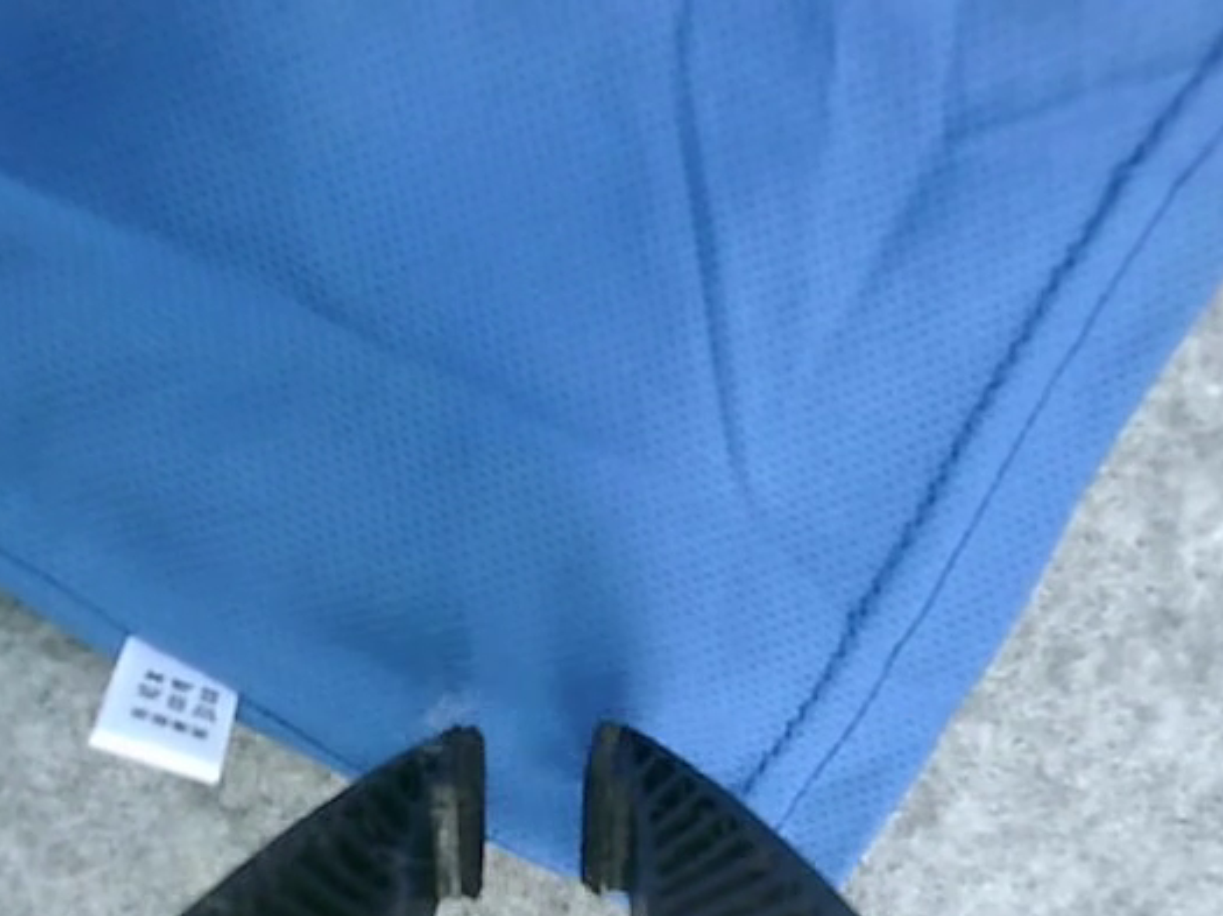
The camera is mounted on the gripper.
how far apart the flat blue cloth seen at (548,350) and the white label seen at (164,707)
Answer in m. The distance of the flat blue cloth seen at (548,350) from the white label seen at (164,707) is about 0.072 m.
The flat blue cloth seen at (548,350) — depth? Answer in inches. Looking through the camera, the flat blue cloth seen at (548,350) is about 5.6 in away.
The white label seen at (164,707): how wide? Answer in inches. The real-world width of the white label seen at (164,707) is close to 0.7 in.
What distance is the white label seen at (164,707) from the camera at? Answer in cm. From the lens, the white label seen at (164,707) is about 14.5 cm away.
